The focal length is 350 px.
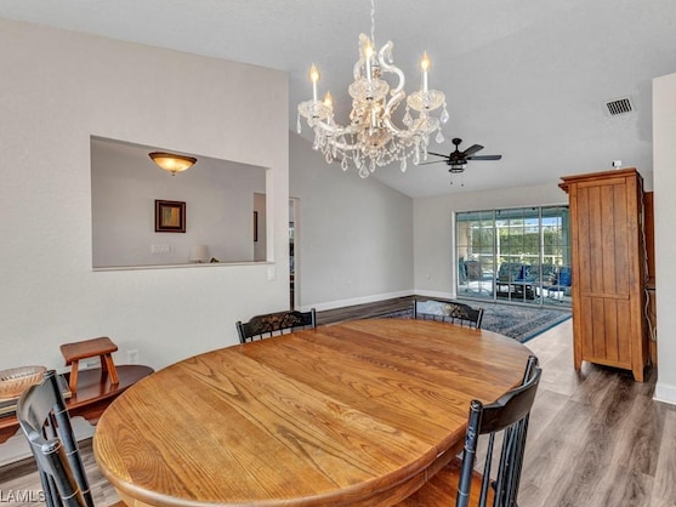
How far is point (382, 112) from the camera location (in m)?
2.31

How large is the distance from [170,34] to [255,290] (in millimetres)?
2006

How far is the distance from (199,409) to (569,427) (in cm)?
239

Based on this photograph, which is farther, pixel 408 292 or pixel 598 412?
pixel 408 292

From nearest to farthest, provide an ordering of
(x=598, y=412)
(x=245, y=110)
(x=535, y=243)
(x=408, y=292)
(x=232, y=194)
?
(x=598, y=412) → (x=245, y=110) → (x=232, y=194) → (x=535, y=243) → (x=408, y=292)

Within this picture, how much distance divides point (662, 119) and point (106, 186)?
5.33 metres

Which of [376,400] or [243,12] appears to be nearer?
[376,400]

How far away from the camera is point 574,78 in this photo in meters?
3.51

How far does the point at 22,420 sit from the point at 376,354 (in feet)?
3.62

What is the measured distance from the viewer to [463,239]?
25.4 feet

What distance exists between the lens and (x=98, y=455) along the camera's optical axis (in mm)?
808

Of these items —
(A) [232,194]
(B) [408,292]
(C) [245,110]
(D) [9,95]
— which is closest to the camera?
(D) [9,95]

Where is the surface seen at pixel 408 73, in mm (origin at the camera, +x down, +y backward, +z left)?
(-1807, -3459, -713)

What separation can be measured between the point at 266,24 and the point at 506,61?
236cm

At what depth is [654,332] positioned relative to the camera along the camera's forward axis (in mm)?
3263

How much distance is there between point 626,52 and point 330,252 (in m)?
4.75

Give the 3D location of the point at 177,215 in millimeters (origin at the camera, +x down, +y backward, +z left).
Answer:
(-488, -4514, 2029)

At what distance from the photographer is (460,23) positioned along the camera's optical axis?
2654 millimetres

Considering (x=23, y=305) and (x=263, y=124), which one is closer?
(x=23, y=305)

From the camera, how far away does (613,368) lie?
128 inches

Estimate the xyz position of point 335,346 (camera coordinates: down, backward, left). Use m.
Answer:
(0.43, -1.61, 0.01)

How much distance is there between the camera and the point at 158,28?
238cm

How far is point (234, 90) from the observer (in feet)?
9.78
